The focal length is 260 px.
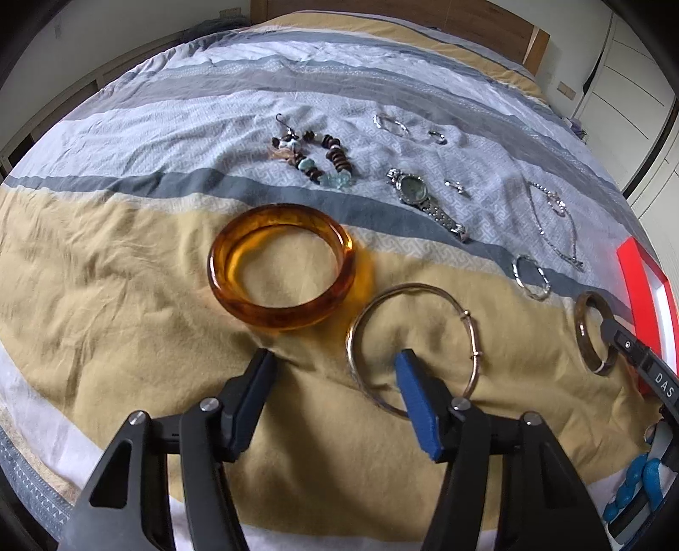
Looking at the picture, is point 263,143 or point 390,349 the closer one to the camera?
point 390,349

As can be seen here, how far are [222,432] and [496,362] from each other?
0.131 m

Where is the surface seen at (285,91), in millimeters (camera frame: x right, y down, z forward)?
(-63, -239, 252)

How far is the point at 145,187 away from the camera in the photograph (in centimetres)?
15.7

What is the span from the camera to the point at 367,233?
0.149 metres

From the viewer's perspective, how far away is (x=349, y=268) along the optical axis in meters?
0.124

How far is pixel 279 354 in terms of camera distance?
11.1 cm

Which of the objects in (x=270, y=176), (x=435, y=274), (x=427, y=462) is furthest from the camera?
(x=270, y=176)

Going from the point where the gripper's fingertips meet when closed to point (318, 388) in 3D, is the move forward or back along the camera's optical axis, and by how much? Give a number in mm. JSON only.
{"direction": "back", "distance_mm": 26}

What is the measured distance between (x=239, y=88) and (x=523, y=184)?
37.5 cm

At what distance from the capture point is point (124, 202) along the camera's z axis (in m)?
0.147

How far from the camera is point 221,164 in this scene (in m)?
0.168

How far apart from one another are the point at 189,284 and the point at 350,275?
0.275 ft

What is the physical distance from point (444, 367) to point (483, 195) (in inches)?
6.33

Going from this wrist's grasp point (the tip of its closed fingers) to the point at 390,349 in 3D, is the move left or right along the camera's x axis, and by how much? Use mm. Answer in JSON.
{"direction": "right", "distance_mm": 25}

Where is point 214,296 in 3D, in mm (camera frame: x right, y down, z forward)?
(-61, 6, 120)

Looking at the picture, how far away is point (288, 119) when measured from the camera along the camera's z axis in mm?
205

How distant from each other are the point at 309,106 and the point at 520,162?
0.263m

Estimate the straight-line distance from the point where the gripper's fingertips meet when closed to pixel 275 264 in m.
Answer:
0.056

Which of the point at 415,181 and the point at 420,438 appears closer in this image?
the point at 420,438

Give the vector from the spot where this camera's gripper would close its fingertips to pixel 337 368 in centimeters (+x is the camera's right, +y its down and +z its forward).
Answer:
(0.1, 0.2, -2.0)

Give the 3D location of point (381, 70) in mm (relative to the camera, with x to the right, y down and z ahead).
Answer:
(89, -423, 376)

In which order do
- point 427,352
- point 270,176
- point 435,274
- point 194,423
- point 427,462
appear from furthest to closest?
point 270,176
point 435,274
point 427,352
point 427,462
point 194,423

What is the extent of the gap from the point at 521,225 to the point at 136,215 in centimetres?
30.7

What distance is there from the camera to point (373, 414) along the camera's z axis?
0.100m

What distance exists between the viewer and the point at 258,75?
0.301m

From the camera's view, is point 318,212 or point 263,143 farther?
point 263,143
